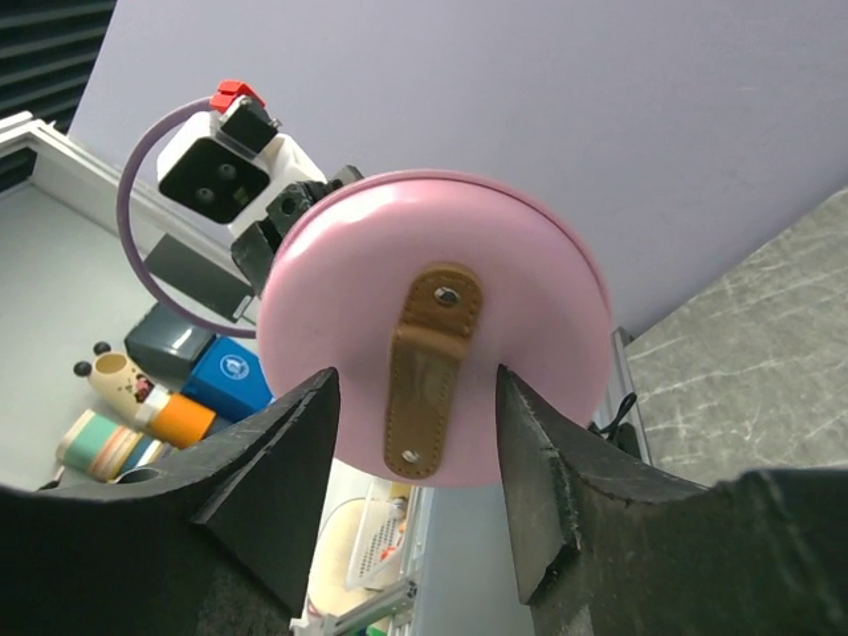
Input: Let's figure out how wide the tan leather strap seen at (437, 325) is. I need it in millimeters.
Output: ~18 mm.
